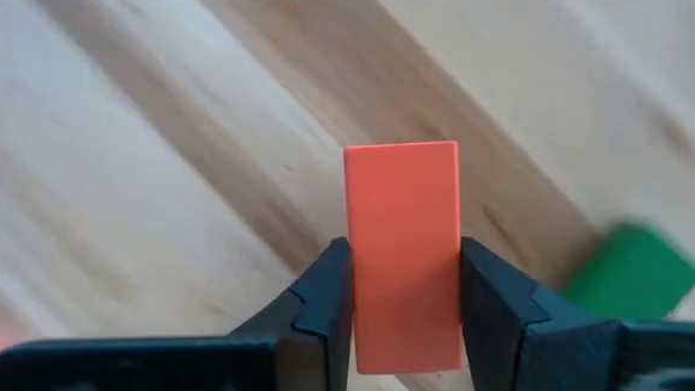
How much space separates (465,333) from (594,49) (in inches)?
4.27

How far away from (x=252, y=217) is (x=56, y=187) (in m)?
0.076

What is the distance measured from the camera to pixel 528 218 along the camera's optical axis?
0.135m

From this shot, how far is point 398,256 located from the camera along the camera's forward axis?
0.341ft

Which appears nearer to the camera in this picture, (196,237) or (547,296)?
(547,296)

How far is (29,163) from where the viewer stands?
0.149 meters

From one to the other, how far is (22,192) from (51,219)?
15mm

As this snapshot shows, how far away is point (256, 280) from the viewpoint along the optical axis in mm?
145

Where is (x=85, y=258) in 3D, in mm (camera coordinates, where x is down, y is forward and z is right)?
(24, 150, -99)

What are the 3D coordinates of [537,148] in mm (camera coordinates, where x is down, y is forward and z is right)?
(-17, 133, 67)

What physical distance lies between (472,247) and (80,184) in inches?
5.61

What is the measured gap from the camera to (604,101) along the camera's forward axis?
0.130 meters

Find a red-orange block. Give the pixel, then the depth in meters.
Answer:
(401, 254), 0.104 meters

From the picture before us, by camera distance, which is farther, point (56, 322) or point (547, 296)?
point (56, 322)

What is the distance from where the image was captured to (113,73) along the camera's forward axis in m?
0.144

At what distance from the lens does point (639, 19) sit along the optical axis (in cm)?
12.7

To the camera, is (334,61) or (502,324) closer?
(502,324)

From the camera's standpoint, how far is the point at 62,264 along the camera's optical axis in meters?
0.151
